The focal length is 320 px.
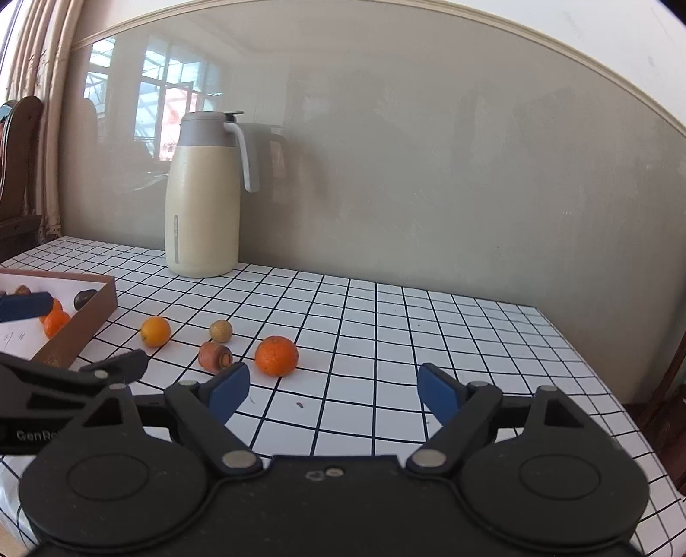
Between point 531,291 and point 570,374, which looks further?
point 531,291

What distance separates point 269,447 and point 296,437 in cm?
2.5

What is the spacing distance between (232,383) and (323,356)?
253mm

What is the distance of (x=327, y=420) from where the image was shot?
0.262 m

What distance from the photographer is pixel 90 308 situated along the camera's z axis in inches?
11.55

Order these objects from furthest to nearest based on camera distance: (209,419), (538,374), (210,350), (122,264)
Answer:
(122,264) > (538,374) > (210,350) > (209,419)

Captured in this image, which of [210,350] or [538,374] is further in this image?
[538,374]

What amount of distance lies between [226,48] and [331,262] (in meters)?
0.498

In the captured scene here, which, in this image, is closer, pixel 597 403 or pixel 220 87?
pixel 597 403

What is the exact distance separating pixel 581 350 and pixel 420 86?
693 millimetres

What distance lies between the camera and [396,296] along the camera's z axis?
0.539 metres

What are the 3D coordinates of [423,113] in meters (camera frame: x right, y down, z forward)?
(0.145, -0.296, 0.513)

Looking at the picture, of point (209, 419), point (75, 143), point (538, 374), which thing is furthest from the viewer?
point (75, 143)

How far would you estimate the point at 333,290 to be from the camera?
0.532 m

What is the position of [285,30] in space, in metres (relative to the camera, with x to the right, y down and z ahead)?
(-0.105, -0.481, 0.479)

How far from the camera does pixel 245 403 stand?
26.6 centimetres

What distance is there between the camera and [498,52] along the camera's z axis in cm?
45.1

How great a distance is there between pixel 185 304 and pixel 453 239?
473 mm

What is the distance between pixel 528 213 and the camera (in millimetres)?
546

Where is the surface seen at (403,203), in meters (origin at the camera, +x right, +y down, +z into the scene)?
(0.110, -0.136, 0.570)

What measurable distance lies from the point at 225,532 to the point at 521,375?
40.9 cm

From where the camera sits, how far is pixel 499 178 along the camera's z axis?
534 mm

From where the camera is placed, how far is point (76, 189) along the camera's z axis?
0.622 metres
